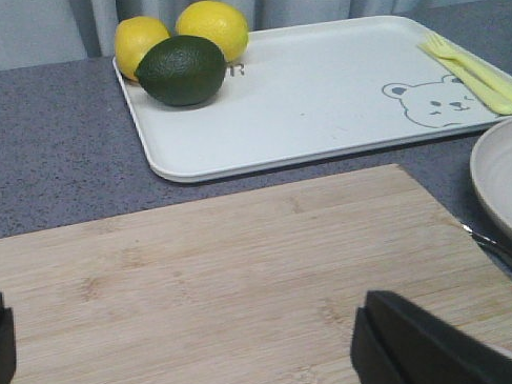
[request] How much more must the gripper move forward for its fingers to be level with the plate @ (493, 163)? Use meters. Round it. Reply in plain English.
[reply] 0.30 m from the fingertips.
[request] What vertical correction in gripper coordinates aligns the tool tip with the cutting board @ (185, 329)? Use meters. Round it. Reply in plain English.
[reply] The gripper should go 0.09 m down.
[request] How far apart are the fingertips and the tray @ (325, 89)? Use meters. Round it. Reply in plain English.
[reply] Around 0.45 m, I'd say.
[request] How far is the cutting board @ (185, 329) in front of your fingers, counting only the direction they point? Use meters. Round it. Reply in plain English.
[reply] Roughly 0.15 m ahead of the tips.
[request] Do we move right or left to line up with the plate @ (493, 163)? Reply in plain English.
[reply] right
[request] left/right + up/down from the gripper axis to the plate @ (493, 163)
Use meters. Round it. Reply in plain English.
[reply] Go 0.25 m right and 0.04 m down.
